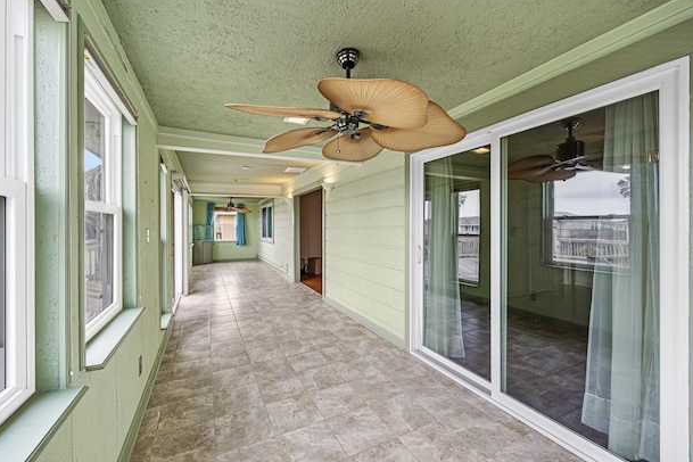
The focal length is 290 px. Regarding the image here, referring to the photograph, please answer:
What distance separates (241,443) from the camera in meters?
1.87

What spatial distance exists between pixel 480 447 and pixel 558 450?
47cm

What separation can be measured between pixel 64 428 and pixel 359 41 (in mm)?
2116

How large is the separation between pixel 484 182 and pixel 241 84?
2.05 meters

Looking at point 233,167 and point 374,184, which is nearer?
point 374,184

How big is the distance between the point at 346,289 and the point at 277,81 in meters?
3.24

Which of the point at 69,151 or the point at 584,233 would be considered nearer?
the point at 69,151

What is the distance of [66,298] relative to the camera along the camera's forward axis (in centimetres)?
106

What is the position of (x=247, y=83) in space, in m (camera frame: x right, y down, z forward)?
(-0.71, -1.06, 2.10)

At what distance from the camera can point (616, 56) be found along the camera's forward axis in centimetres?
163

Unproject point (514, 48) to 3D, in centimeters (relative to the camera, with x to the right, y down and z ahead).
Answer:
(97, -105, 172)

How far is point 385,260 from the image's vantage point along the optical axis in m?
3.64

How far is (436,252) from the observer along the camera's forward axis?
3051mm

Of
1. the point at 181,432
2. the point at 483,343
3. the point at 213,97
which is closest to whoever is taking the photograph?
the point at 181,432

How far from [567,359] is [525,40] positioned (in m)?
2.71

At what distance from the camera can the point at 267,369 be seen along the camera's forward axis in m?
2.83

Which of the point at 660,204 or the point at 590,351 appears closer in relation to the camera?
the point at 660,204

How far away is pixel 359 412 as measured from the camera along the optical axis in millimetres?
2186

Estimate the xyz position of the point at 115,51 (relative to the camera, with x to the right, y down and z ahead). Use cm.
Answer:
(-126, -98, 158)

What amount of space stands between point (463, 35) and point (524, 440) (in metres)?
2.48

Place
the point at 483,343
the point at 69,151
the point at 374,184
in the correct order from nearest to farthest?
the point at 69,151
the point at 483,343
the point at 374,184

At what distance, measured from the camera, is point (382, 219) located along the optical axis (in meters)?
3.67

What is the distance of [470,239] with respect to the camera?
8.94ft
